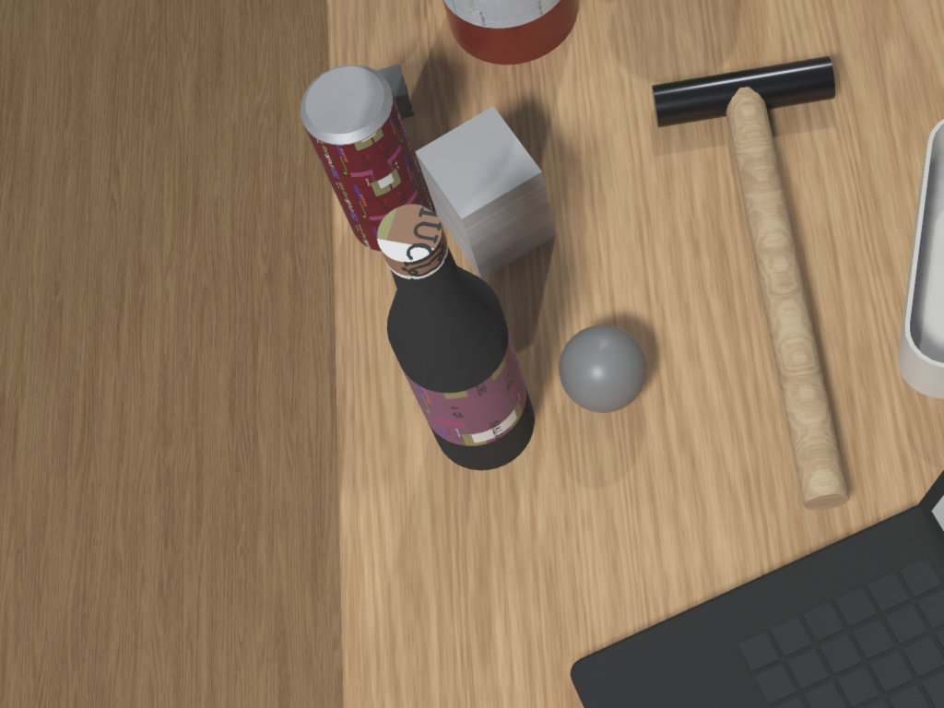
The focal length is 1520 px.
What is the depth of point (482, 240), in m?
0.90
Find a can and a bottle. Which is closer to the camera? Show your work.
Can: pixel (362, 147), depth ≈ 84.8 cm
Bottle: pixel (454, 345), depth ≈ 75.1 cm
Depths: 75.1 < 84.8
Closer to the camera: bottle
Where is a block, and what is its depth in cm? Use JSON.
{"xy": [487, 192], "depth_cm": 87.8}
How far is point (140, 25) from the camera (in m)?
2.09
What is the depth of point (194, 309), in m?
1.89
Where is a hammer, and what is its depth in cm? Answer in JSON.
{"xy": [774, 245], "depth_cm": 89.2}
